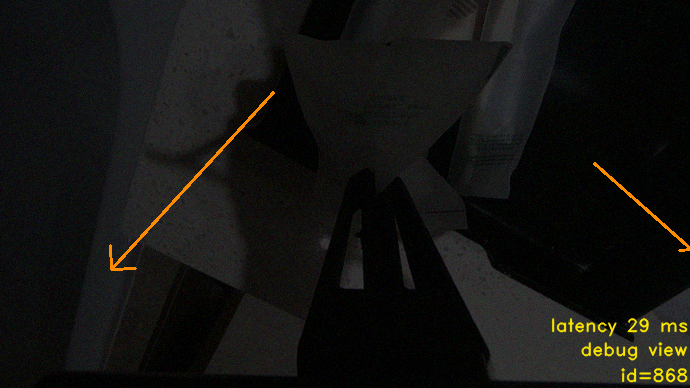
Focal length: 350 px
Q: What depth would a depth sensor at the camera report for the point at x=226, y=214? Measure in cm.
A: 21.5
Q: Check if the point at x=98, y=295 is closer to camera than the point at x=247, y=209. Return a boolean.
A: False
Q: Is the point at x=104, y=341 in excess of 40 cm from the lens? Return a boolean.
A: True
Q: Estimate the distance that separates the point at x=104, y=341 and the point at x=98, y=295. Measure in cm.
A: 12.1
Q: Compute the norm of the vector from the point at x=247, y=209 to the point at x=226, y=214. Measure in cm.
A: 1.4
